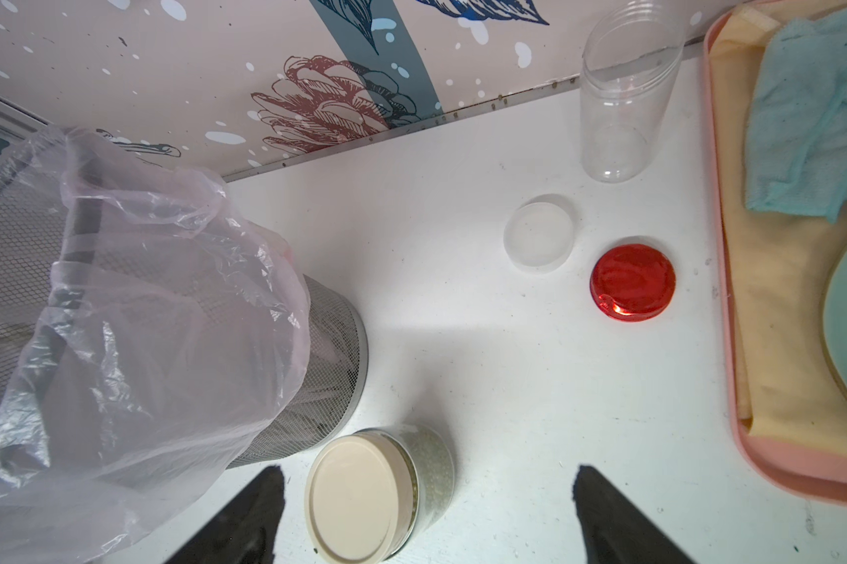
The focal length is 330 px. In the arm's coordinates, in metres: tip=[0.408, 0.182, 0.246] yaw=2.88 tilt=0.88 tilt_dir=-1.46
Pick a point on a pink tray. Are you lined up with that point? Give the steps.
Pink tray: pixel (818, 475)
Where the gripper would land if lowered vertically: (532, 440)
Offset right in the image ~ 0.183 m
Offset up in the image ~ -0.014 m
Image right, in the arm's axes = (cos(yaw), sin(yaw)) = (cos(2.88), sin(2.88)) = (-0.966, 0.259)
Image up, in the arm's axes = (-sin(yaw), cos(yaw)) = (-0.259, -0.966)
Move = offset right * image right + offset up * image up = 0.183 * (-0.966, 0.259) + (-0.014) * (-0.259, -0.966) = (-0.173, 0.061) m
New position = tip + move = (0.408, 0.182) + (-0.173, 0.061) = (0.235, 0.243) m
Length of the move = sqrt((-0.173)**2 + 0.061**2) = 0.183 m
Lined up (within 0.02 m)? 0.183 >= 0.02, so no
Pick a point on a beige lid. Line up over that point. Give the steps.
Beige lid: pixel (360, 495)
Where the gripper would land if lowered vertically: (532, 440)
Offset right in the image ~ -0.104 m
Offset up in the image ~ -0.031 m
Image right, in the arm's axes = (cos(yaw), sin(yaw)) = (cos(2.88), sin(2.88)) = (-0.966, 0.259)
Image up, in the arm's axes = (-sin(yaw), cos(yaw)) = (-0.259, -0.966)
Move = offset right * image right + offset up * image up = -0.104 * (-0.966, 0.259) + (-0.031) * (-0.259, -0.966) = (0.108, 0.003) m
New position = tip + move = (0.408, 0.182) + (0.108, 0.003) = (0.516, 0.185) m
Length of the move = sqrt(0.108**2 + 0.003**2) = 0.108 m
Lined up before the move (within 0.02 m)? 0.108 >= 0.02, so no
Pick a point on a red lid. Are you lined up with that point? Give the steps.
Red lid: pixel (633, 275)
Where the gripper would land if lowered vertically: (532, 440)
Offset right in the image ~ 0.100 m
Offset up in the image ~ 0.127 m
Image right, in the arm's axes = (cos(yaw), sin(yaw)) = (cos(2.88), sin(2.88)) = (-0.966, 0.259)
Image up, in the arm's axes = (-sin(yaw), cos(yaw)) = (-0.259, -0.966)
Move = offset right * image right + offset up * image up = 0.100 * (-0.966, 0.259) + 0.127 * (-0.259, -0.966) = (-0.129, -0.097) m
New position = tip + move = (0.408, 0.182) + (-0.129, -0.097) = (0.279, 0.085) m
Length of the move = sqrt((-0.129)**2 + (-0.097)**2) = 0.161 m
Lined up (within 0.02 m)? 0.161 >= 0.02, so no
